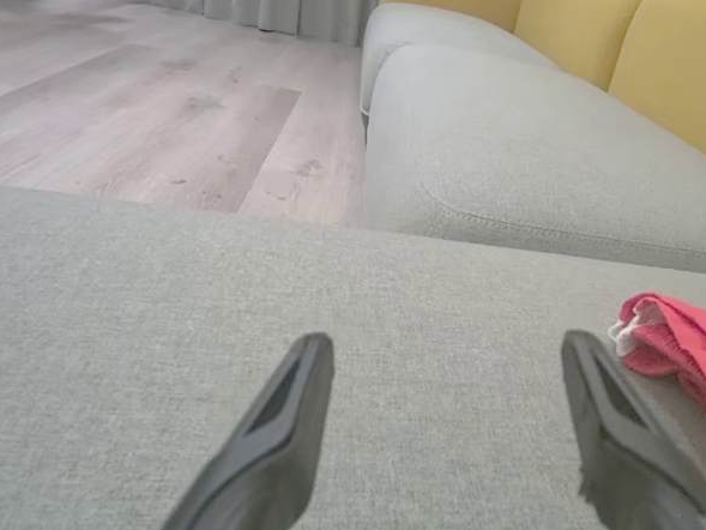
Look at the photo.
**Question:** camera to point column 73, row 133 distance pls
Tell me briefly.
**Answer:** Roughly 5.2 ft from the viewpoint.

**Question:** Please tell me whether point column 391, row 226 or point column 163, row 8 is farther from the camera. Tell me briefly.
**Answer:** That's point column 163, row 8.

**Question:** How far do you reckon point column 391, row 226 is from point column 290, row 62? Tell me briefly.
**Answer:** It's about 7.8 ft.

